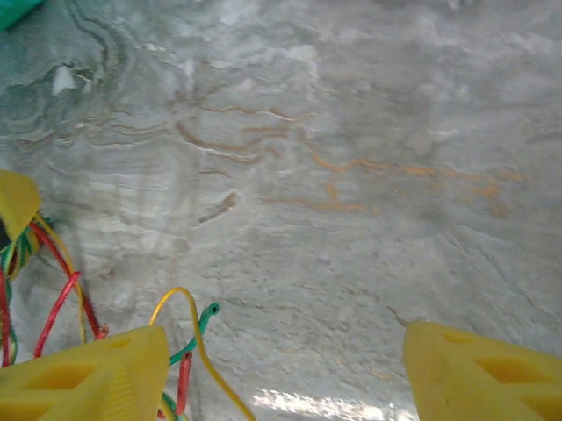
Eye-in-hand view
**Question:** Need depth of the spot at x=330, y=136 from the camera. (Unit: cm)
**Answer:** Roughly 13.1 cm.

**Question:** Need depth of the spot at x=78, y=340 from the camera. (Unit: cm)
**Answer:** Roughly 19.2 cm.

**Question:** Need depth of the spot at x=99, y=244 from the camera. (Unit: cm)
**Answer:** Roughly 18.8 cm.

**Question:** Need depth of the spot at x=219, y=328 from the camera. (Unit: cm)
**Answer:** Roughly 14.9 cm.

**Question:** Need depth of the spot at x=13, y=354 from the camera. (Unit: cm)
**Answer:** Roughly 21.6 cm.

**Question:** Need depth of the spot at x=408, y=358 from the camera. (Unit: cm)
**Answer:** Roughly 9.3 cm.

